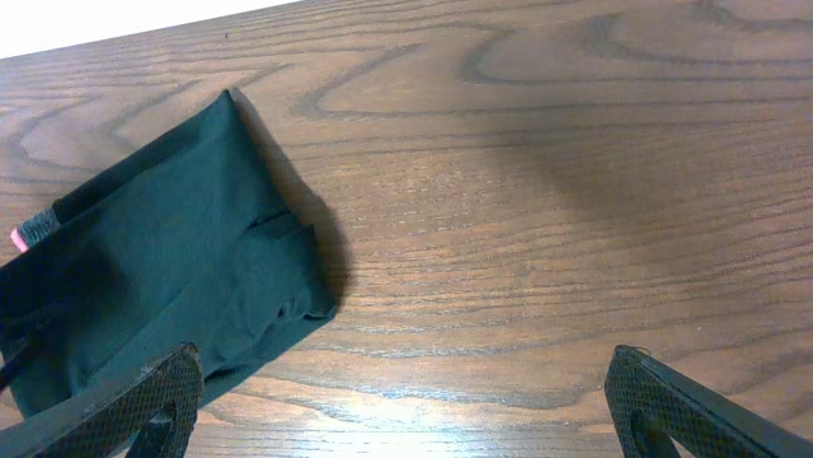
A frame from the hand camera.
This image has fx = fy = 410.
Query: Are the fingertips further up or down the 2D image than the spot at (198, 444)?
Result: up
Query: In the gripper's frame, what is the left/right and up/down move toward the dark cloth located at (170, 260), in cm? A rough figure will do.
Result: left 18 / down 9
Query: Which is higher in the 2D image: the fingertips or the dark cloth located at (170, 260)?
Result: the dark cloth located at (170, 260)
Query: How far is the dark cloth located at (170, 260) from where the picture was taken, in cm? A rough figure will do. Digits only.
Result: 32
